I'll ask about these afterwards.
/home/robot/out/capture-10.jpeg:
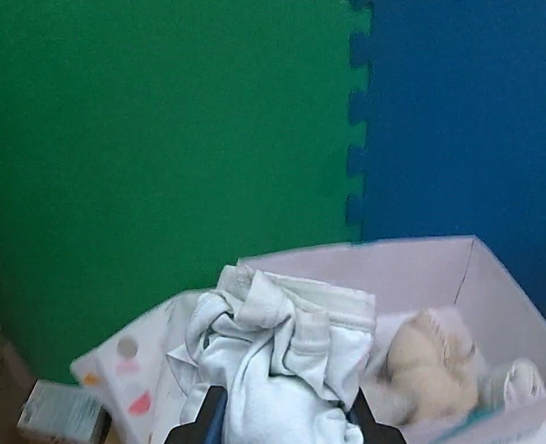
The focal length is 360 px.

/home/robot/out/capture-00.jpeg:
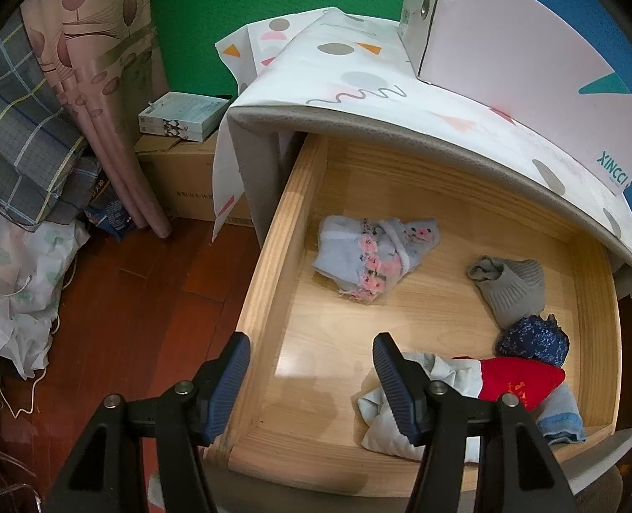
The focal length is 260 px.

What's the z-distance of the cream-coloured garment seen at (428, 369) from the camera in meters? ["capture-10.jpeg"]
~0.291 m

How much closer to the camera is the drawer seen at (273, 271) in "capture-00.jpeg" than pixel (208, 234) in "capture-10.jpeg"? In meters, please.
0.370 m

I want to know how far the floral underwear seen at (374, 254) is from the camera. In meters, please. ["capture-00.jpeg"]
~0.196 m

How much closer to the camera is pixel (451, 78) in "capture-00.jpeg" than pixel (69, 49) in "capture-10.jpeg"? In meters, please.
0.238 m

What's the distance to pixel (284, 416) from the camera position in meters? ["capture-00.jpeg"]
~0.173 m

